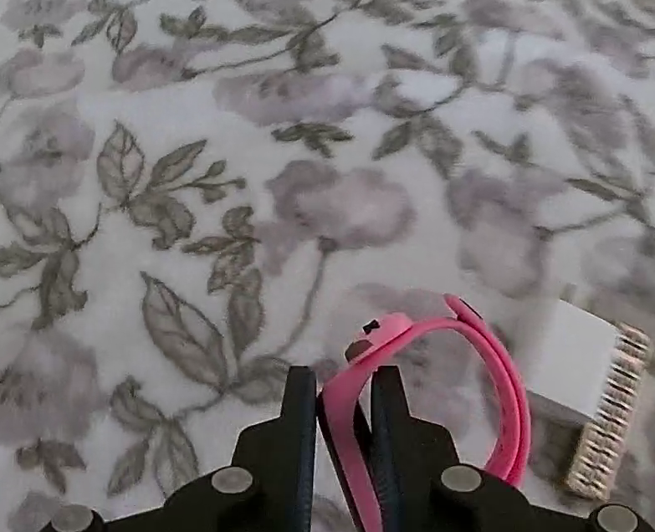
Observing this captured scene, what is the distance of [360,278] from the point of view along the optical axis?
225 millimetres

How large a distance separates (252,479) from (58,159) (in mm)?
230

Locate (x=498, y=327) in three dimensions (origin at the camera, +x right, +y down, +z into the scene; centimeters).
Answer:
(7.6, 2.8, 21.9)

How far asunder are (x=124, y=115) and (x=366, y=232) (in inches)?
5.44

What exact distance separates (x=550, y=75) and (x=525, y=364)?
0.595 feet

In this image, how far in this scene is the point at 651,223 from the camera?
24.1 centimetres

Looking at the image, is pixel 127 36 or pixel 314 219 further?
pixel 127 36

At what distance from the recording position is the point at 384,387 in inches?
4.28

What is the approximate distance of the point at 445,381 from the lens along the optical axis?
0.687 ft

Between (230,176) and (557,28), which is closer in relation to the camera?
(230,176)

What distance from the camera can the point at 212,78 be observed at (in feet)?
0.81

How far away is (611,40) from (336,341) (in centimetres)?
28.1

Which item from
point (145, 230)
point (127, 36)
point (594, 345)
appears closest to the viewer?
point (594, 345)

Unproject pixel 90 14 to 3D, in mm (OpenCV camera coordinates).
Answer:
(-160, -167, 289)

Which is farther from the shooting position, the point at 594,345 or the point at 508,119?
the point at 508,119

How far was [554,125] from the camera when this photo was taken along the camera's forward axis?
0.25 m

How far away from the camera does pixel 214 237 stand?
9.06 inches

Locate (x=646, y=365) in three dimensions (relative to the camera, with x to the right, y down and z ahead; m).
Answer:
(0.154, 0.050, 0.212)

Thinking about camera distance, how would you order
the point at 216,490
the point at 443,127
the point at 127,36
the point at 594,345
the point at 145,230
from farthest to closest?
the point at 127,36, the point at 443,127, the point at 145,230, the point at 594,345, the point at 216,490

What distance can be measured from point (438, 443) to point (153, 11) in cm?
31.0

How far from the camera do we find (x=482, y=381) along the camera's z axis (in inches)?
8.24

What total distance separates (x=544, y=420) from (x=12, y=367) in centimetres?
24.0

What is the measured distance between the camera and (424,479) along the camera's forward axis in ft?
0.26
